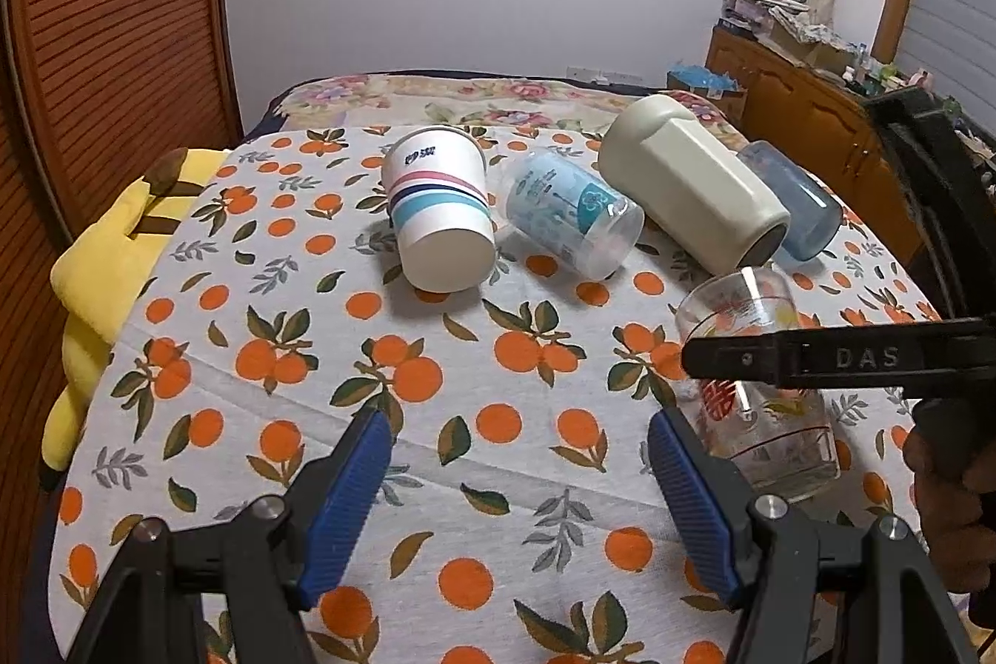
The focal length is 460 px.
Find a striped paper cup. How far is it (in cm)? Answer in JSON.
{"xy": [434, 174], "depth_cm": 24.2}
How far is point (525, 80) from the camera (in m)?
1.358
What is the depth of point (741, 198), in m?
0.259
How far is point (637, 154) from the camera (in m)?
0.300
